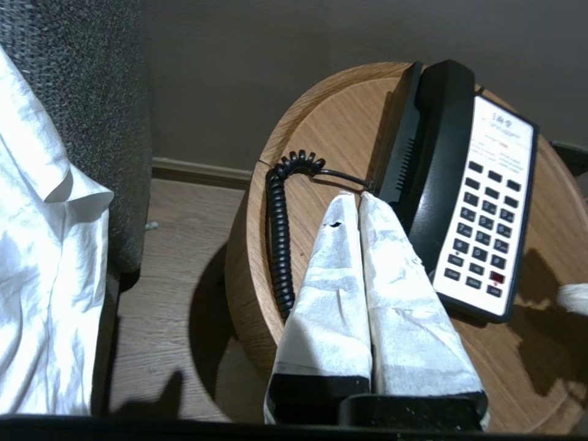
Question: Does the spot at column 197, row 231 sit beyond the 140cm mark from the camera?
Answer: No

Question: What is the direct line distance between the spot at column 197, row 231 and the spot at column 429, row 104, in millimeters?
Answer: Around 714mm

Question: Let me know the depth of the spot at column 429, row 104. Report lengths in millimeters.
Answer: Around 337mm

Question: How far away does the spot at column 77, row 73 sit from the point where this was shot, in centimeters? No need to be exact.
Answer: Around 26cm

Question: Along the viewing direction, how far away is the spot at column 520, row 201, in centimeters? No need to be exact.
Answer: Around 36cm

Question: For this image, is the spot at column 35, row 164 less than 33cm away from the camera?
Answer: Yes

